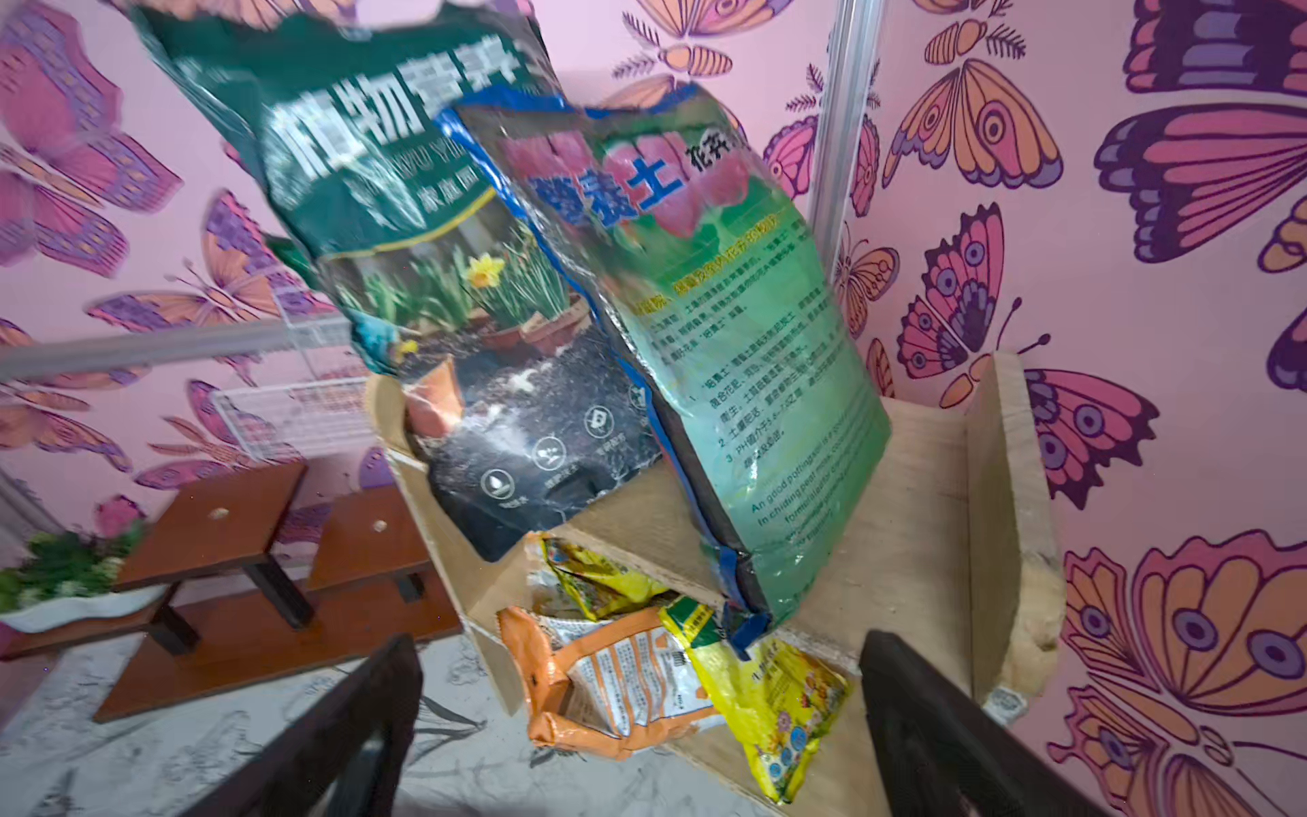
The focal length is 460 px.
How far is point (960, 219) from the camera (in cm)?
39.5
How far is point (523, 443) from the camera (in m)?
0.22
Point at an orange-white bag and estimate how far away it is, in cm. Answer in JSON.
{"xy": [610, 682], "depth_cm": 33.5}
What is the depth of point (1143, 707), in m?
0.29
